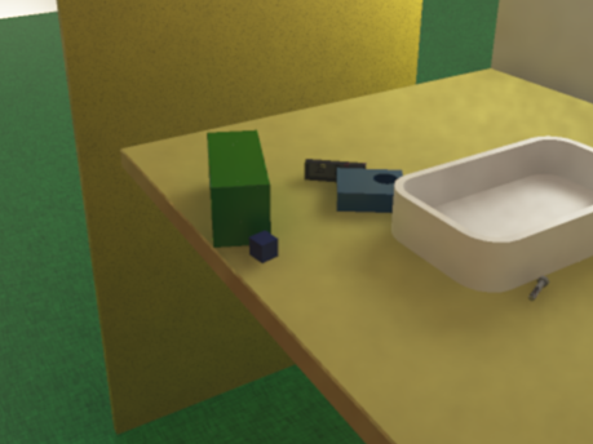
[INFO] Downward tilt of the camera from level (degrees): 30
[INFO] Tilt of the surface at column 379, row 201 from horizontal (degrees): 90
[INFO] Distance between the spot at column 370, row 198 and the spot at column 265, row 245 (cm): 15.8
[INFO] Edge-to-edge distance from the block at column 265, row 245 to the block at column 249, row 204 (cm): 0.6
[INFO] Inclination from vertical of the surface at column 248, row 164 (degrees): 90
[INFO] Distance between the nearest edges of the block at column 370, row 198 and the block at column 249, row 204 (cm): 8.3
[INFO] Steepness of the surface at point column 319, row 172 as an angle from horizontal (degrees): 90
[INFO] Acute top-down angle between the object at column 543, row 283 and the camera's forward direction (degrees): 35
